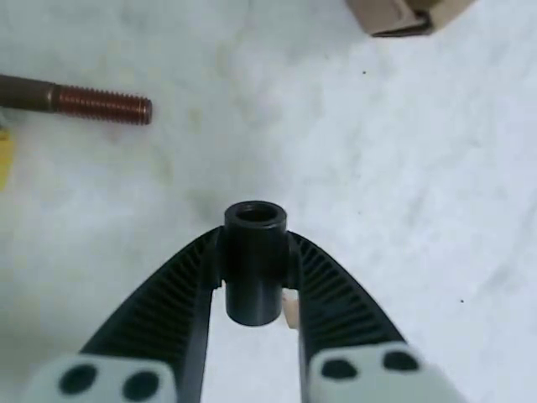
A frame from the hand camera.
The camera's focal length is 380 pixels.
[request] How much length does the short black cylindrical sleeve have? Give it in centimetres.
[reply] About 4.2 cm
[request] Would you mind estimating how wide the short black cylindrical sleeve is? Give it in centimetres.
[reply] About 2.0 cm
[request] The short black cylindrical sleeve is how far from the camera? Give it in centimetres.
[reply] About 12.1 cm
